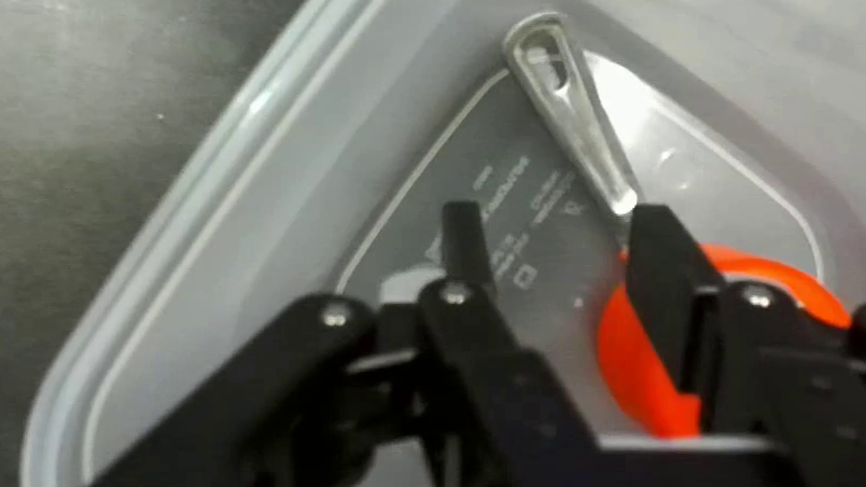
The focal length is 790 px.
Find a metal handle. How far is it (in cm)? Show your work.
Pixel: (572, 111)
Edges: (552, 136), (602, 105)
Apparent size = sqrt((602 - 552)^2 + (136 - 105)^2) = 59 px
Real size ≈ 1.5 cm
Distance from the camera = focal length * real size / apparent size = 790 * 1.5 / 59 = 20.1 cm
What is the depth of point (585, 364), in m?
0.214
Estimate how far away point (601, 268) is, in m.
0.214
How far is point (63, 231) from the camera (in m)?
0.215
